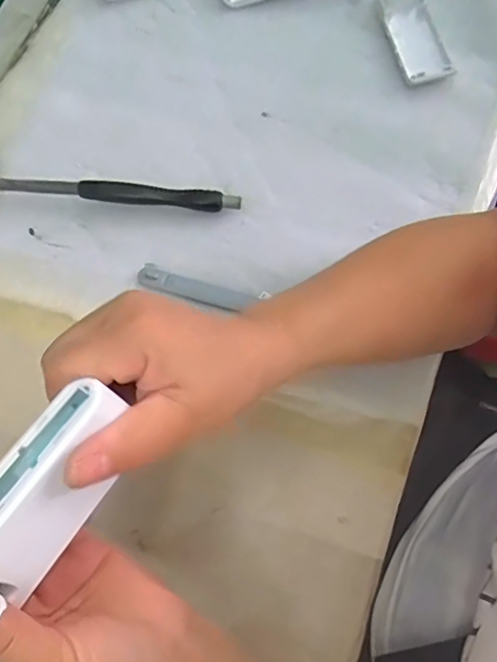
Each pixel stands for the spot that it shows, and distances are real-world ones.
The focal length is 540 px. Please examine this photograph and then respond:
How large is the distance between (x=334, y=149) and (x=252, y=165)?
6.5 centimetres

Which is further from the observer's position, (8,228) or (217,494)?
(8,228)

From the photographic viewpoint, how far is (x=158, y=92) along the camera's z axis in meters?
0.442

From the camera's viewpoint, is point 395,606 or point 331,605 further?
point 395,606

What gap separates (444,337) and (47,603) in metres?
0.253

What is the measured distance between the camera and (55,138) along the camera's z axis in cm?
43.7

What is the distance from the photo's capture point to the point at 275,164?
0.426 m

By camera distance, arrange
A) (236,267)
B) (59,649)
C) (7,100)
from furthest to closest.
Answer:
(7,100) → (236,267) → (59,649)

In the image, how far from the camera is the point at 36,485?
0.673 ft

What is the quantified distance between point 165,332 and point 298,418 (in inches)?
6.46

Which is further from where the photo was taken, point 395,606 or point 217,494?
point 395,606

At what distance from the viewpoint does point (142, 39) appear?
1.497 feet

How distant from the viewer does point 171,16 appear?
1.549 feet

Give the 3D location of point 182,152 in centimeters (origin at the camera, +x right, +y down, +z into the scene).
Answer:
(-5.3, -14.5, 43.7)

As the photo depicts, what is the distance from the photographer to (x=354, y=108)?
43.0cm

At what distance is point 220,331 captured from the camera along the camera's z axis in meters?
0.256

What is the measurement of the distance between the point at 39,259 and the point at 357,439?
0.267 metres

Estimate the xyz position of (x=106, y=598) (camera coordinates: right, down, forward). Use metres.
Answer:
(-0.066, 0.125, 0.254)

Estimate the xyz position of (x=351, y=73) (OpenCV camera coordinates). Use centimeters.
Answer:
(8.5, -21.3, 44.5)

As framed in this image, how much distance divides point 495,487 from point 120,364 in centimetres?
32.1

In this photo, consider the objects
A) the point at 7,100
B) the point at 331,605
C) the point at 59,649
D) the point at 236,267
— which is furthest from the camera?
the point at 7,100

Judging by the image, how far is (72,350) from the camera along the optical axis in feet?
0.744

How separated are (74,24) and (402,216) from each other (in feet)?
1.061
